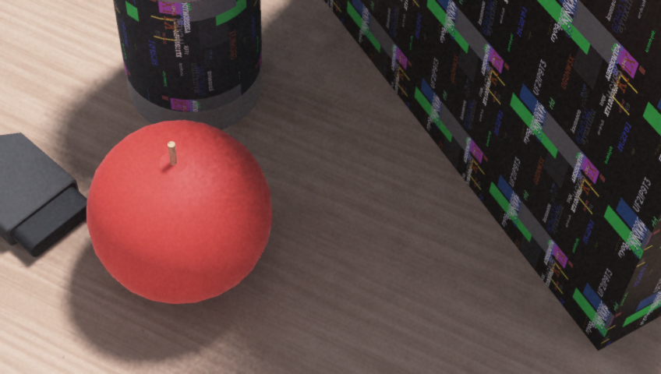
Input: Please compute the straight-line distance between the plug seen at 35,196 and pixel 289,361.
A) 6.7 centimetres
B) 3.8 centimetres
C) 11.5 centimetres
D) 20.0 centimetres
Output: C
Input: What's the z-distance of pixel 429,294 from the camera?
A) 45.3 centimetres
B) 22.5 centimetres
C) 183.5 centimetres
D) 91.2 centimetres
Output: A
Input: Estimate how far from the lens the plug seen at 35,196 is.
A) 46.0 centimetres
B) 25.5 centimetres
Output: A
